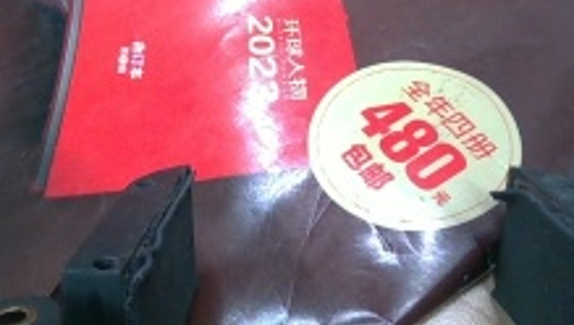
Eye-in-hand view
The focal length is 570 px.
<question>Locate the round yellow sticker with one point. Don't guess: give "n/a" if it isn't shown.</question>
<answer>x=415, y=145</answer>
